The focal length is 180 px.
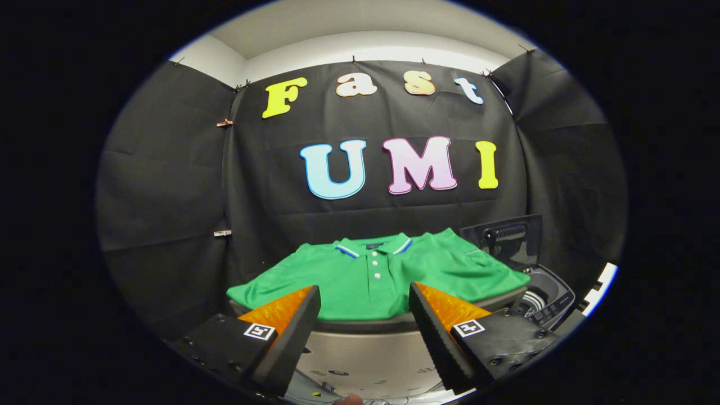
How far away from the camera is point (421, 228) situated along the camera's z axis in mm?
887

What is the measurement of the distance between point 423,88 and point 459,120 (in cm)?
30.5

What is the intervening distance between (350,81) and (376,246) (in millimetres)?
1040

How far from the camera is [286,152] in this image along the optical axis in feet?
2.762

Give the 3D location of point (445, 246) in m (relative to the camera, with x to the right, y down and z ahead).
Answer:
(0.154, 0.077, 0.316)

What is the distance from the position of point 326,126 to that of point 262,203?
565 millimetres

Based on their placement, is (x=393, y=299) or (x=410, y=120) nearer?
(x=393, y=299)

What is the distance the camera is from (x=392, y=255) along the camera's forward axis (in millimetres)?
307

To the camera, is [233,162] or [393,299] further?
[233,162]

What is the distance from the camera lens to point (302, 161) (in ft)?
2.780

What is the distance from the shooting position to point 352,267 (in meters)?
0.286

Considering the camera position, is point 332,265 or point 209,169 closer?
point 332,265

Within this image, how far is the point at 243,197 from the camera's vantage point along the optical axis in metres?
0.860

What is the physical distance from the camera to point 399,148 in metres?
0.853

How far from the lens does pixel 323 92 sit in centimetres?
81.6

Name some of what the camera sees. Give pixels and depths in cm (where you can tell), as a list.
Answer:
- washing machine (548, 301)
- green polo shirt (377, 275): 24.8 cm

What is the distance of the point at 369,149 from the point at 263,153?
1.848 ft

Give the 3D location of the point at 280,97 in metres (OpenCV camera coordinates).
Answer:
(-0.488, -0.766, 0.808)
